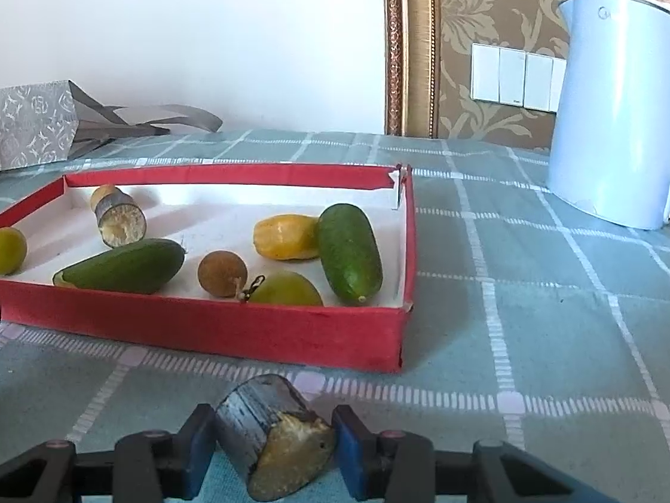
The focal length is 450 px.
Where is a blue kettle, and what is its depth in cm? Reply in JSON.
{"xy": [620, 162], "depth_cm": 30.8}
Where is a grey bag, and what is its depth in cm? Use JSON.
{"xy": [35, 122], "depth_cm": 54.0}
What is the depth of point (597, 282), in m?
0.247
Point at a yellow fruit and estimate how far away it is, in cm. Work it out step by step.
Pixel: (287, 235)
Edge pixels: (285, 214), (286, 260)
Size in pixels = √((286 - 285)² + (260 - 214)²) = 46 px
Physical size ≈ 2.8 cm
Distance = focal length × physical size / size in pixels = 450 × 2.8 / 46 = 27.4 cm
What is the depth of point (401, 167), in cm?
31.9
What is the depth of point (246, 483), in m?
0.118
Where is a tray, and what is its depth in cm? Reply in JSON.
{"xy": [204, 206], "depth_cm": 36.3}
